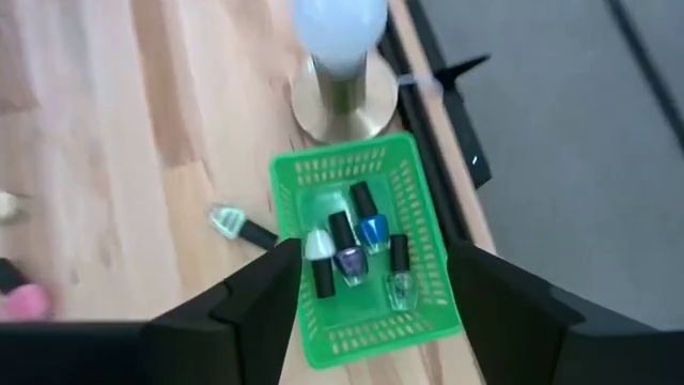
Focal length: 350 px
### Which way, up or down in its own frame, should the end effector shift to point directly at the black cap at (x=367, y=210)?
Move the gripper down.

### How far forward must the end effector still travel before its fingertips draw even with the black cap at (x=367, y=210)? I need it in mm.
183 mm from the fingertips.

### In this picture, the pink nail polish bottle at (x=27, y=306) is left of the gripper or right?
Easy: left.

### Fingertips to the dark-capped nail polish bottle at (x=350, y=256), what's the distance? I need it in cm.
The gap is 18.1 cm.

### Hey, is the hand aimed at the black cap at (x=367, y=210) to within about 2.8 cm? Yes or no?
No

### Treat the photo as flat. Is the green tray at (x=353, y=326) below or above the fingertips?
The green tray at (x=353, y=326) appears below the fingertips in the photo.

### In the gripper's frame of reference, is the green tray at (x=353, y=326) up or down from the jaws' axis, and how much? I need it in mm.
Go 148 mm down.

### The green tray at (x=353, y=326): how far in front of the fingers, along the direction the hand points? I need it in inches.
5.3 in more.

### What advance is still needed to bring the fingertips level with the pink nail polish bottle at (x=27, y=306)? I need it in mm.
About 122 mm.

